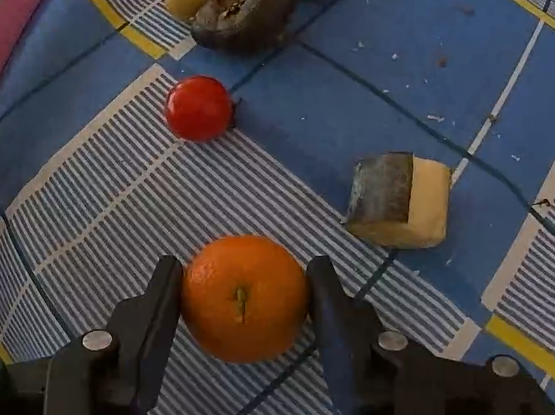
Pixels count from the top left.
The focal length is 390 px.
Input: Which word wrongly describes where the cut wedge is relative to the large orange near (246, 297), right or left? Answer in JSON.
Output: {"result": "left"}
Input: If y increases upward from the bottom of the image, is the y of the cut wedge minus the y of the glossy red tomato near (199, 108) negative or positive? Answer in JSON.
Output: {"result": "negative"}
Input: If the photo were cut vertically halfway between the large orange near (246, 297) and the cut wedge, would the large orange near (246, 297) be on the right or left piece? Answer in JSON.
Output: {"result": "left"}
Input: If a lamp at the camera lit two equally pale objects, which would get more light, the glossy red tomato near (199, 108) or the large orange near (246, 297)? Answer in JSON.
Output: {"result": "the large orange"}
